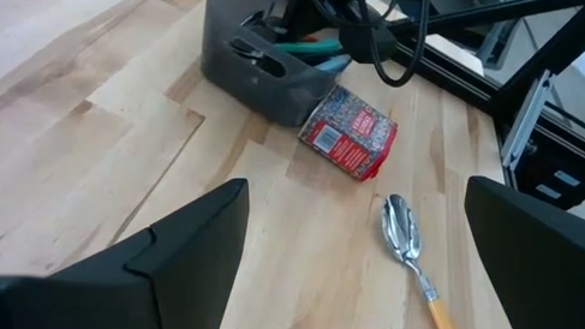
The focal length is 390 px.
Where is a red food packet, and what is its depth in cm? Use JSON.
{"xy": [348, 131], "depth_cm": 36.5}
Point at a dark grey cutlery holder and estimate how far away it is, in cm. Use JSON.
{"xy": [251, 57], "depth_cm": 34.4}
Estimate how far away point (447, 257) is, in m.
0.377
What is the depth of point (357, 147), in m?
0.366
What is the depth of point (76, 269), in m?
0.061
